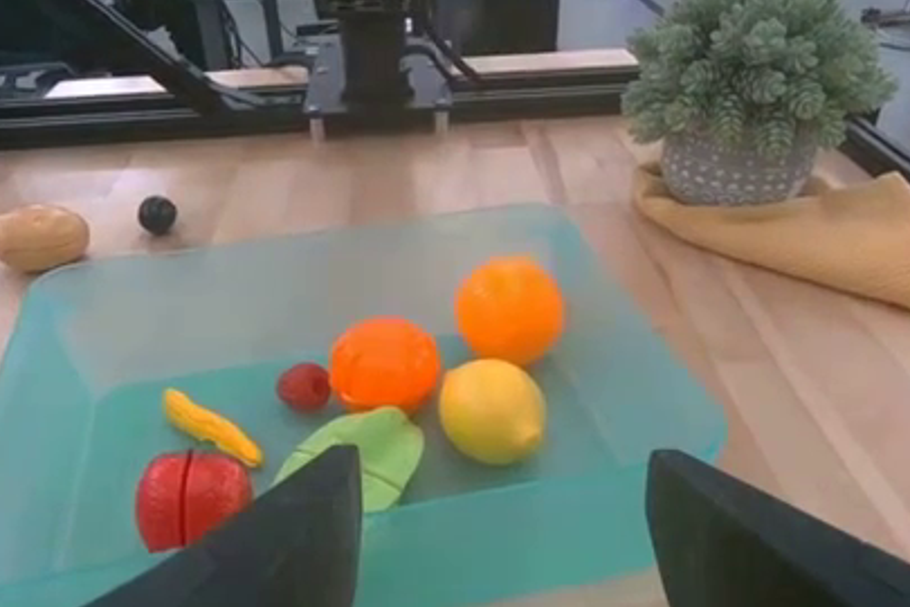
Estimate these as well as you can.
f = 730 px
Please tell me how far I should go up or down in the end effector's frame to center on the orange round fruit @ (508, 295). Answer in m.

down: 0.031 m

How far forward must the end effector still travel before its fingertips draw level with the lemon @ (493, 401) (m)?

around 0.179 m

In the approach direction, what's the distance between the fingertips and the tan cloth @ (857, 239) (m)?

around 0.320 m

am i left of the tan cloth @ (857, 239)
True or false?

true

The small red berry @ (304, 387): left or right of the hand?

left

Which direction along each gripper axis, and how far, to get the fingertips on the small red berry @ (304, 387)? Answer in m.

left: 0.072 m, down: 0.072 m, forward: 0.223 m

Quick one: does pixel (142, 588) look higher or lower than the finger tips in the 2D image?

lower

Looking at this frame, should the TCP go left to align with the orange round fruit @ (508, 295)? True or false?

false

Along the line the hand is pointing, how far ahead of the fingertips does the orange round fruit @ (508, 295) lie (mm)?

around 237 mm

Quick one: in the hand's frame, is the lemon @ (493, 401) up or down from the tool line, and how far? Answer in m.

down: 0.060 m

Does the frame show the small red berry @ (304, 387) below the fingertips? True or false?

false

